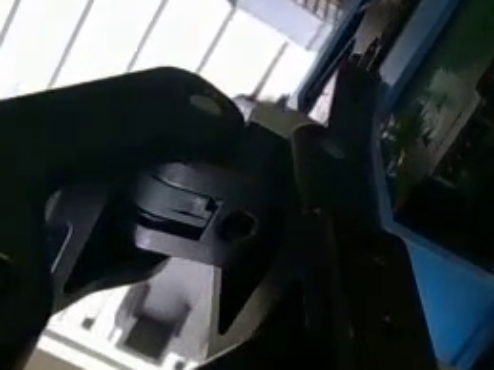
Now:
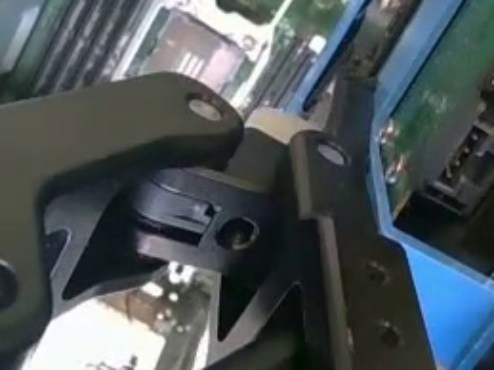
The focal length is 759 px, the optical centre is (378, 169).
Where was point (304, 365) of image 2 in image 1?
on the gripper
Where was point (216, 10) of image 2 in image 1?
out of view
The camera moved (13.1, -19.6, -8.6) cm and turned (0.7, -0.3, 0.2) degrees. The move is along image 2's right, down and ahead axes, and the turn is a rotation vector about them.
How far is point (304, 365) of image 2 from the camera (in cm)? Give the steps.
Same point in image 1: it moves with the camera, so can't triangulate
Depth ≈ 8.3 cm
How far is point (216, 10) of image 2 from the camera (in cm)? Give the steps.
Same point in image 1: out of view, so can't triangulate
Depth ≈ 46.3 cm
